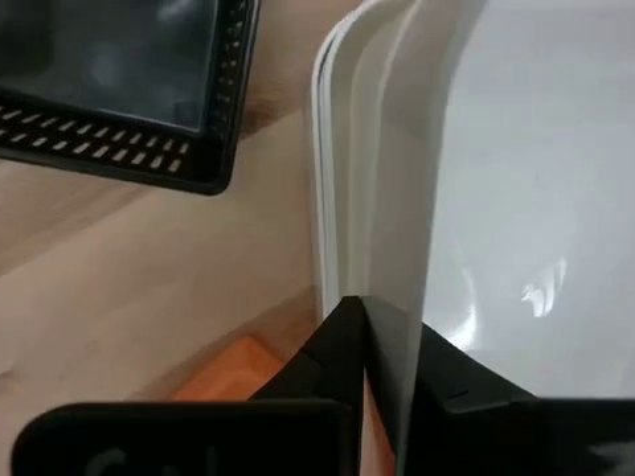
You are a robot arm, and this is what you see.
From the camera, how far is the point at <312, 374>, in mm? roughly 66 millimeters
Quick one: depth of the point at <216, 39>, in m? roughly 0.201 meters
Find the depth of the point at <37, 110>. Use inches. roughly 7.6 inches
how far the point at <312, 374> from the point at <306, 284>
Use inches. roughly 7.3 inches
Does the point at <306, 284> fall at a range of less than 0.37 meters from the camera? yes
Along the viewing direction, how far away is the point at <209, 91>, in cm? roughly 20.6 centimeters
